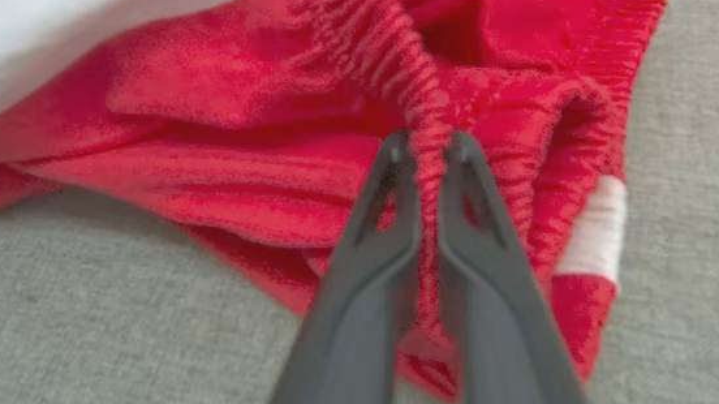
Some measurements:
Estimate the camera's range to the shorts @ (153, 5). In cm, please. roughly 11.4cm
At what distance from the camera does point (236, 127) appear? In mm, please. roughly 122mm
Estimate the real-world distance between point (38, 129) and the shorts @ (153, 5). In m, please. roughly 0.042m
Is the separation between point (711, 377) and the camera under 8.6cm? no
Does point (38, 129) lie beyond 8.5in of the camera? no
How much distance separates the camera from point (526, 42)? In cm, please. roughly 14.0cm
